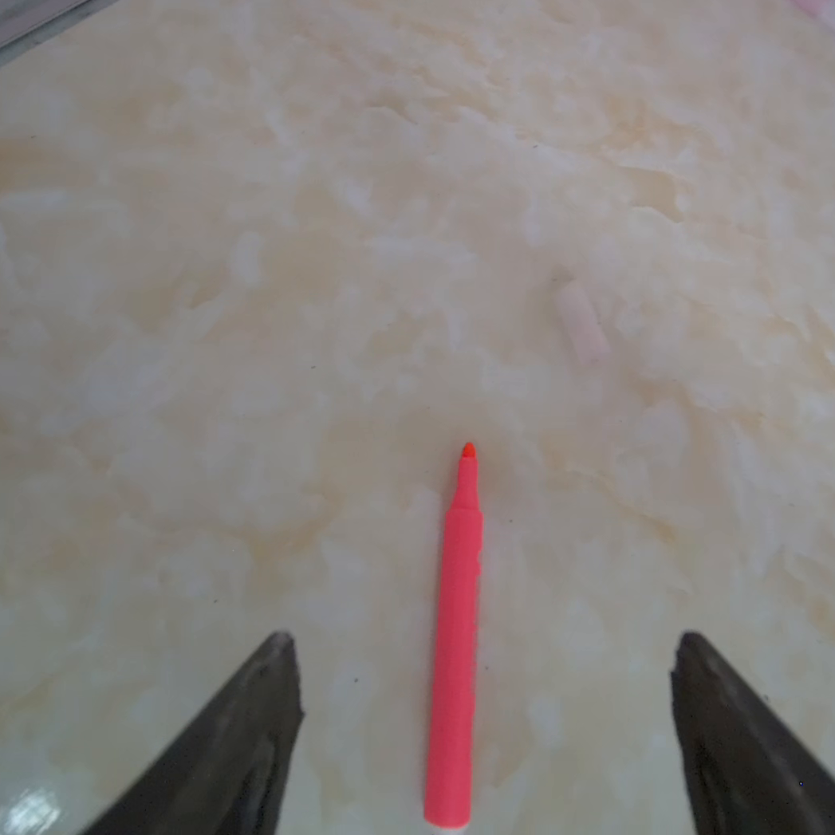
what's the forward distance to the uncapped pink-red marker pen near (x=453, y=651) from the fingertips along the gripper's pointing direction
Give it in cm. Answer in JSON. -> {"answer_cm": 6.5}
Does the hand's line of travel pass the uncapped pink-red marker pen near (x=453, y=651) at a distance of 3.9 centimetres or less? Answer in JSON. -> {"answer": false}
